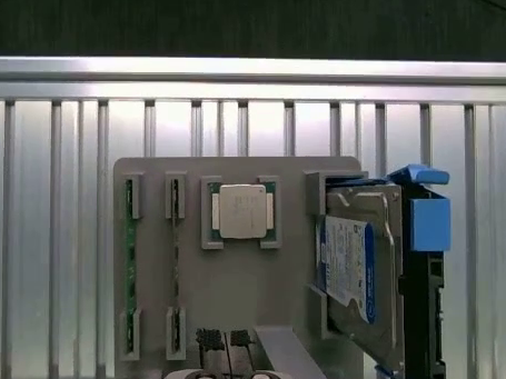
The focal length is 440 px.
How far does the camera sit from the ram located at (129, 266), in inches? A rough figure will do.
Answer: 14 inches
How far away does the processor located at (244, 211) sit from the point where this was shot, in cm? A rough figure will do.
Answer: 35 centimeters
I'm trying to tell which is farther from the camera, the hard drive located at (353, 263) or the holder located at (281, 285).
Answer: the holder
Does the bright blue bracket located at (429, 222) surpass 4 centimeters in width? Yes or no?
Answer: no
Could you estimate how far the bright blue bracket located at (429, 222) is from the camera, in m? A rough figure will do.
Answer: 0.22 meters
